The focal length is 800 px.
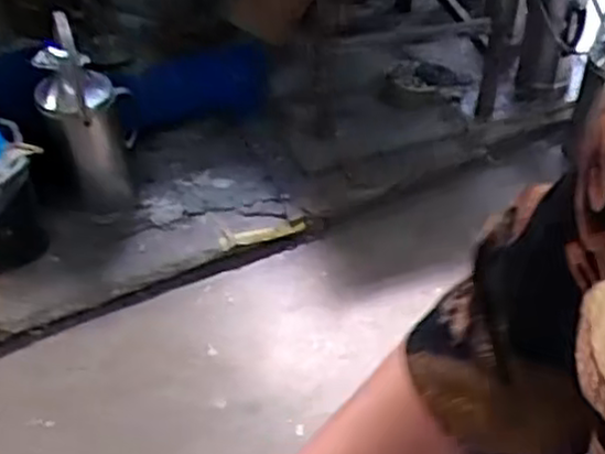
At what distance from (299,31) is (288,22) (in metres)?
0.050

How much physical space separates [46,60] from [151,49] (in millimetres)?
260

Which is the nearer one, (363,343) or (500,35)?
(363,343)

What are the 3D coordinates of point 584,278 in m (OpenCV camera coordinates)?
(0.114, 0.020, 0.312)

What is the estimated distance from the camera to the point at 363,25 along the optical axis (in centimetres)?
194.8

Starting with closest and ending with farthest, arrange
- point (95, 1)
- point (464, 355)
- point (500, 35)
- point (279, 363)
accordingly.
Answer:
point (464, 355) → point (279, 363) → point (95, 1) → point (500, 35)

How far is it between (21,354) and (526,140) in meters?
1.170

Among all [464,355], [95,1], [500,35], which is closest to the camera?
[464,355]

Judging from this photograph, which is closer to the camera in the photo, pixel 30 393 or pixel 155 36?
pixel 30 393

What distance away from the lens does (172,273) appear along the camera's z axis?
5.455 feet

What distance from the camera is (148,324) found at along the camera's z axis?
1604 mm

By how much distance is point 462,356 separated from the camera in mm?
429

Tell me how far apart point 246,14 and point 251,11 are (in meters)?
0.013

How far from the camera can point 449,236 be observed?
1720 mm

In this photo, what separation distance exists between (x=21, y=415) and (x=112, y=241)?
38.2cm

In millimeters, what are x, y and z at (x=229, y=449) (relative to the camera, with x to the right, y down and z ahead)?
(-127, 390, 1402)

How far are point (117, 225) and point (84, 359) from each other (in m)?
0.289

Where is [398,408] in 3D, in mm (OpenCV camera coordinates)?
(53, 101, 437)

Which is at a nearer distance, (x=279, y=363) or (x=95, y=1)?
(x=279, y=363)

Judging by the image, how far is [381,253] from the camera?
1.701 metres

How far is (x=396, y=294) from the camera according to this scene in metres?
1.648

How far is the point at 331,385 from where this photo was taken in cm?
149.7

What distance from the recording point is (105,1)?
67.24 inches
